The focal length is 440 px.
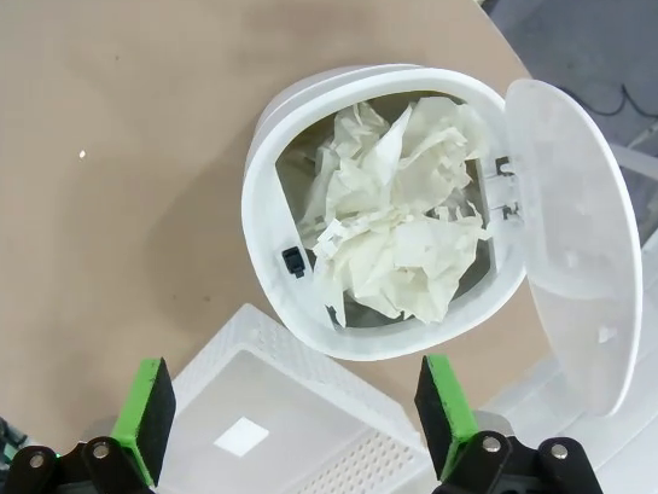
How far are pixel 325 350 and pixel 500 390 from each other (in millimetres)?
308

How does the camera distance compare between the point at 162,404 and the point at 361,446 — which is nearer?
the point at 162,404

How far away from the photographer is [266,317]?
34.1 cm

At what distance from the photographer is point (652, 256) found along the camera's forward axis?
4.427 ft

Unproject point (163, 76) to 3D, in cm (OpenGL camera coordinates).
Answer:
(-11.1, 11.5, -26.7)

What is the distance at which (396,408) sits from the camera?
38.0 cm

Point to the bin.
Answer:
(298, 181)

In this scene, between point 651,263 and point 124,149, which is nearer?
point 124,149

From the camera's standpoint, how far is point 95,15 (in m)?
0.240

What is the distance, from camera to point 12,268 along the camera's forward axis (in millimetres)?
303

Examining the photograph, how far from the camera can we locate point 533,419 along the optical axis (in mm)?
1319

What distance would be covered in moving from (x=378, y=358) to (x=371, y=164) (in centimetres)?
9.5

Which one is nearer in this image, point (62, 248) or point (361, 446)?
point (62, 248)

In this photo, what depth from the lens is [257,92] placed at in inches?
11.08

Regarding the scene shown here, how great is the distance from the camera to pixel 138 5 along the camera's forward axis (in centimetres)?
24.4

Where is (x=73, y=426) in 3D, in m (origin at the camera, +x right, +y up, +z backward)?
(-0.268, -0.185, -0.377)

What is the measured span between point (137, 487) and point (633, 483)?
4.520 feet

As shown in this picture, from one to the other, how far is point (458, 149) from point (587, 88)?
1388 millimetres
